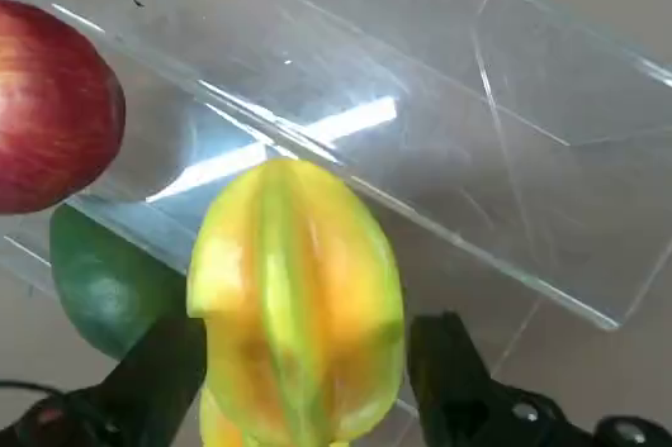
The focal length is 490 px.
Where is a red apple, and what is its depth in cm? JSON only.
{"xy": [20, 107], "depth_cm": 15.5}
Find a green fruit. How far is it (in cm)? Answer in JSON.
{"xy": [114, 284], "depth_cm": 23.2}
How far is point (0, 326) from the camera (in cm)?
33.1
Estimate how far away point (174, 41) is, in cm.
31.2
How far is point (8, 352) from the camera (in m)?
0.33
